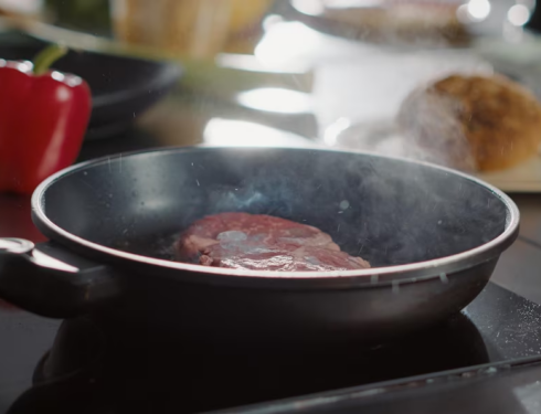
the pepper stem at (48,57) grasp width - 0.5 in
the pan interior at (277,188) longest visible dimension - 11.5 in
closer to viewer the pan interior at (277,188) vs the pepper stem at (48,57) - the pan interior
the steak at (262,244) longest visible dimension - 4.3 in
